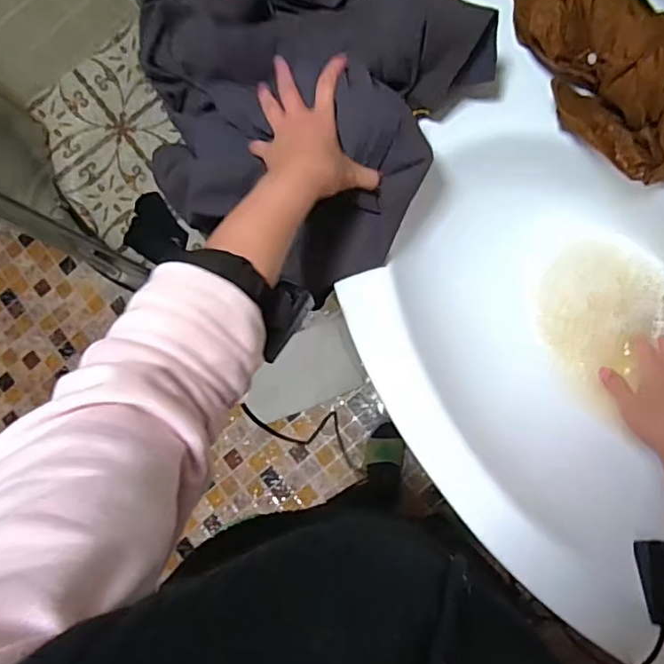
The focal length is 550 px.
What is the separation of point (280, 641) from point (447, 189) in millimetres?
524

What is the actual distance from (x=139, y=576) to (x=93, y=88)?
78.21 inches

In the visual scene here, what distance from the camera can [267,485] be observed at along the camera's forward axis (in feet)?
4.997

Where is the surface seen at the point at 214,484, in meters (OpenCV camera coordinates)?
(-0.324, 0.427, 1.525)

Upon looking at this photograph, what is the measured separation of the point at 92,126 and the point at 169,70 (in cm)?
142.7

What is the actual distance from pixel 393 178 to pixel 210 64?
0.223 m

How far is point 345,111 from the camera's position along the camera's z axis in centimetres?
52.8

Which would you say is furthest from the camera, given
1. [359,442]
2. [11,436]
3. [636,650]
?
[359,442]

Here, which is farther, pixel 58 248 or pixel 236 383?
pixel 58 248

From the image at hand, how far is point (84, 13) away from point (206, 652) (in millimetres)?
2079

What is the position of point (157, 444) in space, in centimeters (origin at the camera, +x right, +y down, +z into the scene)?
(-9.5, 6.3, 30.6)

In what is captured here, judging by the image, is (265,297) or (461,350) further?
(461,350)

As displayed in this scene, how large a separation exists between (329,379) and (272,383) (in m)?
0.160

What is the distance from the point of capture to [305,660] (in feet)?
0.734

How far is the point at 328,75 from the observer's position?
0.541 meters

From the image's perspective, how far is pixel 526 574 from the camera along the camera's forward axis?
0.514 meters

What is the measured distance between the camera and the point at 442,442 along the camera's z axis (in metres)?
0.546

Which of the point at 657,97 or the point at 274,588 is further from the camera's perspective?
the point at 657,97

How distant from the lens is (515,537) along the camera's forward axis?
52.9 cm

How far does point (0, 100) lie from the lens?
1792 millimetres

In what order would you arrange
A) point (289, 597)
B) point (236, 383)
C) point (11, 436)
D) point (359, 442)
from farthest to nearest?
point (359, 442) → point (236, 383) → point (11, 436) → point (289, 597)

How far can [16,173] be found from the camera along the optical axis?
1901 millimetres

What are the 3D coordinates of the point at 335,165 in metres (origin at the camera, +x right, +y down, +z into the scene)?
(0.005, -0.148, 0.502)
